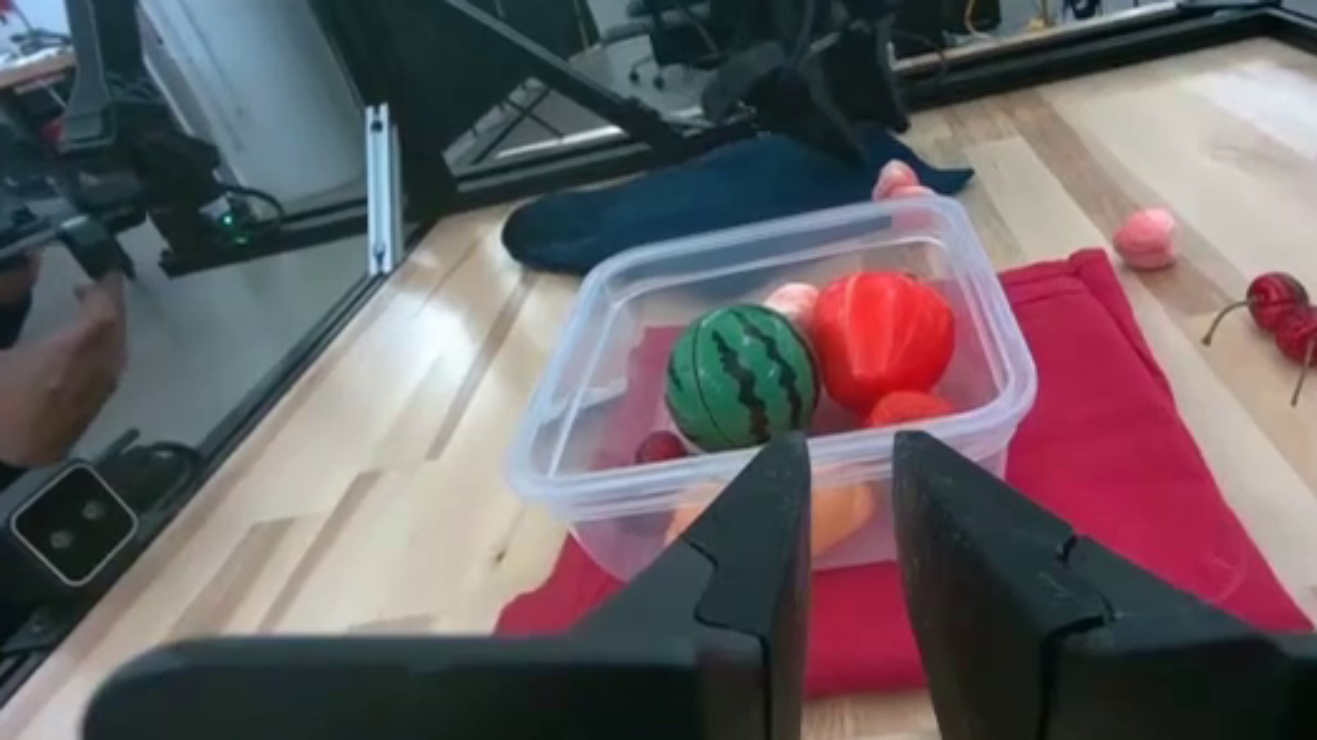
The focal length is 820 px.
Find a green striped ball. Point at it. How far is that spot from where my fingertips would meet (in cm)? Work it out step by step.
Where the fingertips would meet: at (849, 460), depth ≈ 10.9 cm
Green striped ball: at (739, 376), depth ≈ 30.5 cm
Ahead = object depth - fingertip depth = 30.5 - 10.9 = 19.6 cm
Right of the fingertips ≈ -2.2 cm
Down from the fingertips ≈ 0.2 cm
Straight-line distance = √(ahead² + right² + down²) = √(19.6² + (-2.2)² + 0.2²) = 19.7 cm
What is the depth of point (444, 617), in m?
0.309
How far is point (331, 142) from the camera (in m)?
3.624
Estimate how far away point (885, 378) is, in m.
0.316
